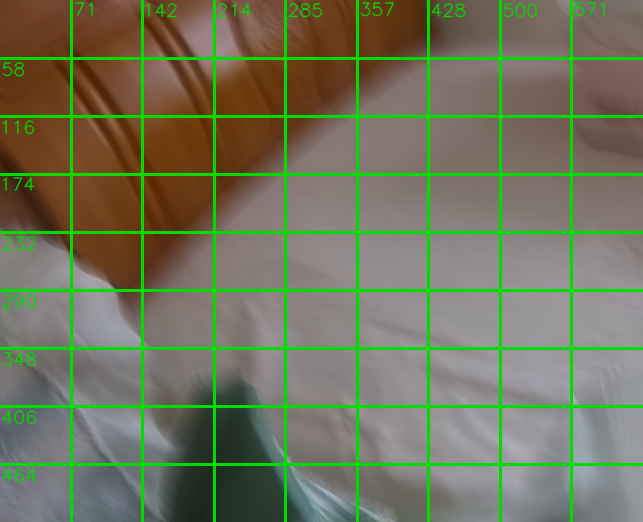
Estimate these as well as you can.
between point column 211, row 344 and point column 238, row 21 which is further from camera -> point column 238, row 21
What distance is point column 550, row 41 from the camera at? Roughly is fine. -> 1.47 m
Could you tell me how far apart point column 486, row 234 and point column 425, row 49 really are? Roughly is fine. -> 0.99 m
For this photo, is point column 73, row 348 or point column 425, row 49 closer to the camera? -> point column 73, row 348
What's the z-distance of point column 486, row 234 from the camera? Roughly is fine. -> 0.82 m
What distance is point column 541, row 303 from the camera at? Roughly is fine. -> 0.68 m
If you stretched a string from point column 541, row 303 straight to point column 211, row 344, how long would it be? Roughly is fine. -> 0.46 m
